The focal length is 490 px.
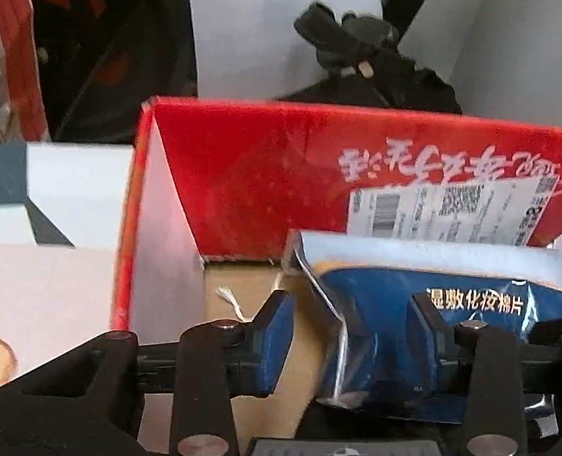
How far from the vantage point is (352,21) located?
0.635m

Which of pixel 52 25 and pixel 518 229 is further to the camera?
pixel 52 25

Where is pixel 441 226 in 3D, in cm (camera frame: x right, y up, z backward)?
(9.5, 0.0, -28.2)

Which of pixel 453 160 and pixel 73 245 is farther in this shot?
pixel 73 245

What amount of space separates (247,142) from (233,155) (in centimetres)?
1.1

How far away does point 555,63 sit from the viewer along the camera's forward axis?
0.749 metres

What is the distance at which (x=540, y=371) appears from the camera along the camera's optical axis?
85 mm

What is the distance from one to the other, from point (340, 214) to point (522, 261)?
10.6 cm

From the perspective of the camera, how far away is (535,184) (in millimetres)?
262

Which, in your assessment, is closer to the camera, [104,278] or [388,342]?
[388,342]

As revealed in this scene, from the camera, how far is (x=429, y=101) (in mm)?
1100

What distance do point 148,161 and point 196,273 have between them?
0.095 metres

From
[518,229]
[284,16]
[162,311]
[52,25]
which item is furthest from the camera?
[52,25]

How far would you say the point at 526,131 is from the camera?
9.08 inches

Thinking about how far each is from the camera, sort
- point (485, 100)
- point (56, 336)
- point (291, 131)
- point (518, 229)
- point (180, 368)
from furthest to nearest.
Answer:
1. point (485, 100)
2. point (518, 229)
3. point (56, 336)
4. point (291, 131)
5. point (180, 368)

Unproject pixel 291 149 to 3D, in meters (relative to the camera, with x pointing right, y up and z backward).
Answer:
(0.005, 0.037, -0.230)

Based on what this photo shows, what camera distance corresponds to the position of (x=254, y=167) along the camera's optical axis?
236 millimetres

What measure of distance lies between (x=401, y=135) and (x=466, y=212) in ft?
0.257

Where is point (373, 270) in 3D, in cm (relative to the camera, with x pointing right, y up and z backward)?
(4.2, -2.0, -22.3)

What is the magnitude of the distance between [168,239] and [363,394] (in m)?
0.108

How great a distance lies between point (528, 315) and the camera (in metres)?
0.217

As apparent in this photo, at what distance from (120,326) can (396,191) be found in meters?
0.166

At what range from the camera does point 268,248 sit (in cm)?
28.9
